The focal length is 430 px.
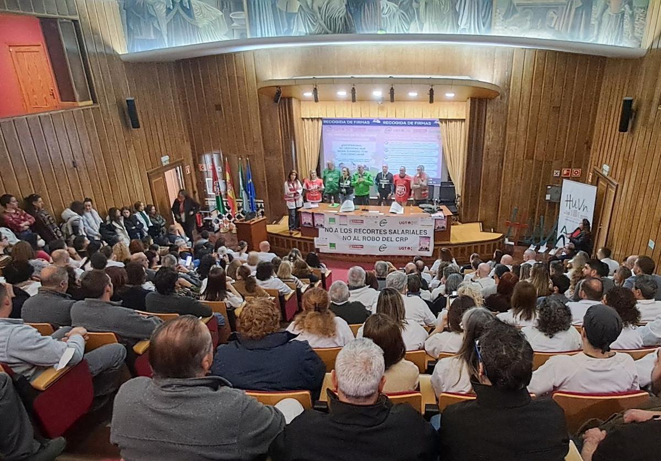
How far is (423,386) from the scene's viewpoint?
2.37 meters

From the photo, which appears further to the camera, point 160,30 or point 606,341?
point 160,30

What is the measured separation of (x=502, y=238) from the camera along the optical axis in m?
8.55

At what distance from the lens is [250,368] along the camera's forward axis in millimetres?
2094

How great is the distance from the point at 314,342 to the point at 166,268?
4.93 ft

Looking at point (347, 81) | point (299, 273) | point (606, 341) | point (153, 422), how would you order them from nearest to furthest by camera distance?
point (153, 422), point (606, 341), point (299, 273), point (347, 81)

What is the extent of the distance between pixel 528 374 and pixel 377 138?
341 inches

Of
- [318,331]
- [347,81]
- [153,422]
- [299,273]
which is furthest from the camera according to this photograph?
[347,81]

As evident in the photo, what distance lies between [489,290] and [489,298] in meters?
0.64

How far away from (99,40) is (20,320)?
6.53 meters

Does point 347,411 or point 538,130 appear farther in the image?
point 538,130

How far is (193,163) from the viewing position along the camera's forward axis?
9883 millimetres

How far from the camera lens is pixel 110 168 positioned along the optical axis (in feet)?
25.2

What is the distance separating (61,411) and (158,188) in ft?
22.8

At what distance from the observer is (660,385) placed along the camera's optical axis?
2211mm

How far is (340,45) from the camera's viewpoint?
857 centimetres

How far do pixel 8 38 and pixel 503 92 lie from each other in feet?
30.0

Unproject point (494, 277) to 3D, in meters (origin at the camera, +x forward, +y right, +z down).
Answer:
(4.82, 1.86, 0.53)

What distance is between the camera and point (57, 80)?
23.6 ft

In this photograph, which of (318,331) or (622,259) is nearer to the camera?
(318,331)

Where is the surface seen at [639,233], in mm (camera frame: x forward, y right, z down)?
(6000, 4357, 43)

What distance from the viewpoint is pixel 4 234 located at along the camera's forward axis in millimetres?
5207

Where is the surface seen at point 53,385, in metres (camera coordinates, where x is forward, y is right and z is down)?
(2.38, -1.55, 0.87)
